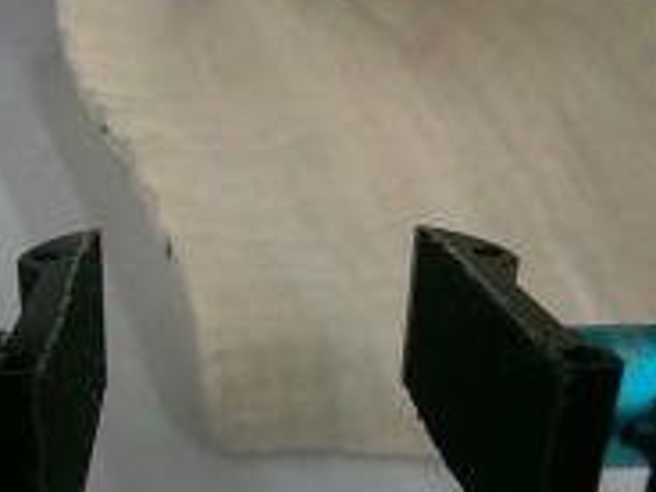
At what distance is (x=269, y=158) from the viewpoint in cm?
17.8

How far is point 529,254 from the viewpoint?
17.0 cm

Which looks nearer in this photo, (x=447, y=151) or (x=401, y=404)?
(x=401, y=404)

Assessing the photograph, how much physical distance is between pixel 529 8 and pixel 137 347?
0.127 meters

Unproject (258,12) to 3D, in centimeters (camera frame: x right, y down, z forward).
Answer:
(-1.9, -6.0, 20.2)

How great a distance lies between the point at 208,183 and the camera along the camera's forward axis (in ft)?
0.561

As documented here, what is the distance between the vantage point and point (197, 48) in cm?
19.7

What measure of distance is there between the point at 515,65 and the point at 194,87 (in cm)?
7.7

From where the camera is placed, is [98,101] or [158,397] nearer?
[158,397]

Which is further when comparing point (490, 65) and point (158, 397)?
point (490, 65)

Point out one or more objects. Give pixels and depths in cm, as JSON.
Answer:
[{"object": "cloth", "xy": [493, 140], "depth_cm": 18.8}]

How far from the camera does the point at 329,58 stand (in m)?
0.197

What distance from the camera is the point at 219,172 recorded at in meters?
0.173

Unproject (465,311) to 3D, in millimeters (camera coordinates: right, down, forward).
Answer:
(15, 7, 92)

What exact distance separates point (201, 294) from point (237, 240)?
1.5 centimetres

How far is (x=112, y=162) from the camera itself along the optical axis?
17.7 cm

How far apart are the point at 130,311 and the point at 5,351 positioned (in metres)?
0.082

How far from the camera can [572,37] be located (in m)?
0.200
